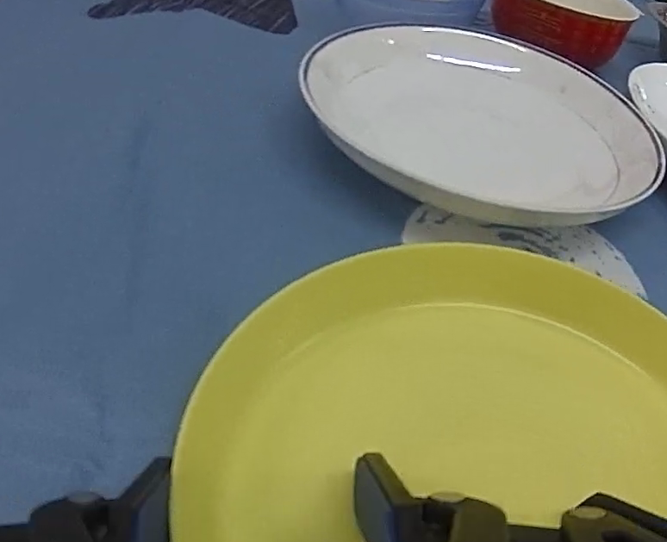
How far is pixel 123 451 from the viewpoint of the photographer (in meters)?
0.171

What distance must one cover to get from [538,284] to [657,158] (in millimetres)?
124

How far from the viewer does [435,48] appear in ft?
1.158

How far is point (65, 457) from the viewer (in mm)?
166

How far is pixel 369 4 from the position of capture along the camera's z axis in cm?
36.4

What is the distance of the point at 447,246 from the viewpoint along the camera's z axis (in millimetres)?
205

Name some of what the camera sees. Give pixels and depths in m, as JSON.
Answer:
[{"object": "blue tablecloth", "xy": [28, 224], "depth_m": 0.238}, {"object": "yellow plate", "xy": [484, 431], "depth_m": 0.176}]

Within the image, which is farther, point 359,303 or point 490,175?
point 490,175

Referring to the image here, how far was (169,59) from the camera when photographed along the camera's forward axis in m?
0.358

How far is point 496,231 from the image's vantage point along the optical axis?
0.265 m

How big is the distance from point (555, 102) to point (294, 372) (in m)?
0.241

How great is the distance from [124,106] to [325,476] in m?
0.231

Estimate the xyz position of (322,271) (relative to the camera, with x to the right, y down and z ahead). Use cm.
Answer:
(-0.3, 0.0, 19.1)

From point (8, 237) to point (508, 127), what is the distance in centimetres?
24.3

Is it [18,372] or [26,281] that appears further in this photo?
[26,281]

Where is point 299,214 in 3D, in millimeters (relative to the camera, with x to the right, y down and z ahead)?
(-13, -23, 258)

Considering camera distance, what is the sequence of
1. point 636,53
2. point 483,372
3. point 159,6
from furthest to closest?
point 636,53, point 159,6, point 483,372

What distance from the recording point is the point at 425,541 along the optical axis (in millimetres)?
104
